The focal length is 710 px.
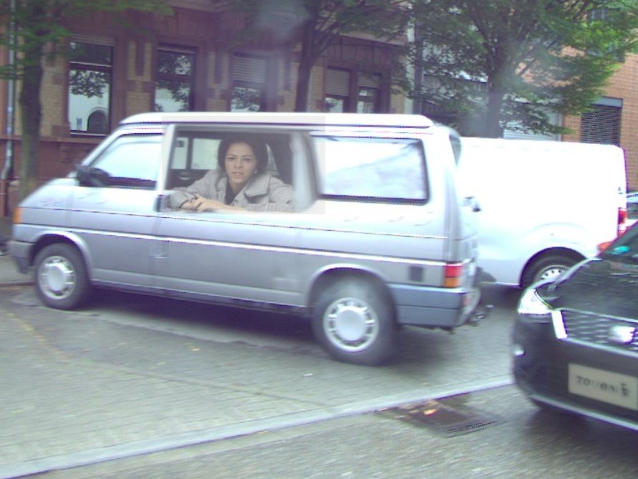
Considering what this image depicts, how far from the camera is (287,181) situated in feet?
19.7

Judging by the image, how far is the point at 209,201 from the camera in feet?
20.2

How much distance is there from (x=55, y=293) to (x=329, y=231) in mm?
2829

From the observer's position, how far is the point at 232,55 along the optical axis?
16208 millimetres

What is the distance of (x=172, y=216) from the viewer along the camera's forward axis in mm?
6288

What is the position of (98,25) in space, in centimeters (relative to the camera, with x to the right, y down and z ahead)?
(-448, -422, 1376)

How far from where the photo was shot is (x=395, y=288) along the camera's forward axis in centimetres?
575

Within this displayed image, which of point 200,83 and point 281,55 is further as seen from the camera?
point 281,55

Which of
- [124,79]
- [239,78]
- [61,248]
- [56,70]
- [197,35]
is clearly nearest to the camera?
[61,248]

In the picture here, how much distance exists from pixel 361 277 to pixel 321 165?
938 millimetres

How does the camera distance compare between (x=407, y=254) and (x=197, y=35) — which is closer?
(x=407, y=254)

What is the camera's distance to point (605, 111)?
26.7 meters

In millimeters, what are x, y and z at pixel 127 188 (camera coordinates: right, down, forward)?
(-1778, -453, 6395)

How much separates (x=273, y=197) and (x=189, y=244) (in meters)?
0.86

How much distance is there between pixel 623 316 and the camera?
13.8ft

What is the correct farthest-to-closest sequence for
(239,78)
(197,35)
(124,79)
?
(239,78)
(197,35)
(124,79)

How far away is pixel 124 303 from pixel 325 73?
12437 mm

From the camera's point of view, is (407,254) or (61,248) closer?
(407,254)

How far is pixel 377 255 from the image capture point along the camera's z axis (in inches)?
228

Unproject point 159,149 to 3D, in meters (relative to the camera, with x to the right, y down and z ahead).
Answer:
(-1.45, -0.79, 6.33)

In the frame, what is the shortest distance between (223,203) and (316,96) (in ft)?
40.0

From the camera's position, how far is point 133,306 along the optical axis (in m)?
6.94

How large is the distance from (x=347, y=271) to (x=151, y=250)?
175cm
